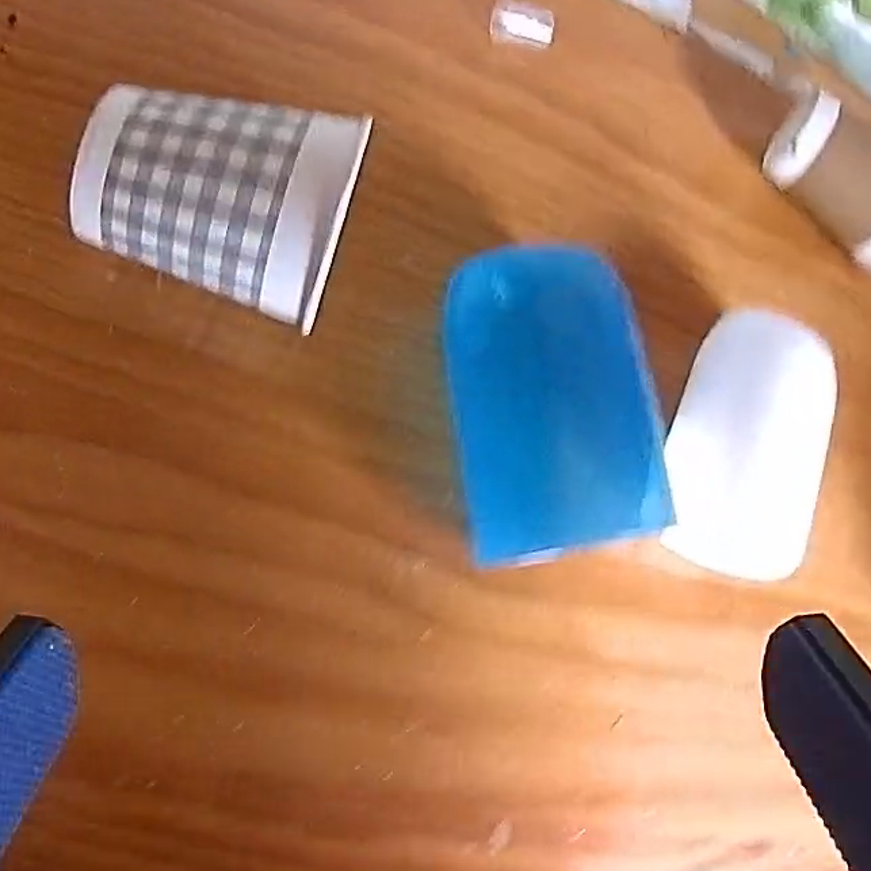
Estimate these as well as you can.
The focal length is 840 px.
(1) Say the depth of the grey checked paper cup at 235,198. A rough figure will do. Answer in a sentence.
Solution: In this image, the depth of the grey checked paper cup at 235,198 is roughly 237 mm.
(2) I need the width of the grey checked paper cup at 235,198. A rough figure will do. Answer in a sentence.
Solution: To grasp the grey checked paper cup at 235,198, the gripper must open about 58 mm.
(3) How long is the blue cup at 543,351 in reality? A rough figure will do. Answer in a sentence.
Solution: Along its longest axis, the blue cup at 543,351 measures 100 mm.
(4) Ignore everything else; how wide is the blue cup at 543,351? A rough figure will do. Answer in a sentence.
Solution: The blue cup at 543,351 measures 68 mm across.
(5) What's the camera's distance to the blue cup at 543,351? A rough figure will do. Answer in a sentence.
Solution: From where the picture was taken, the blue cup at 543,351 is about 265 mm away.
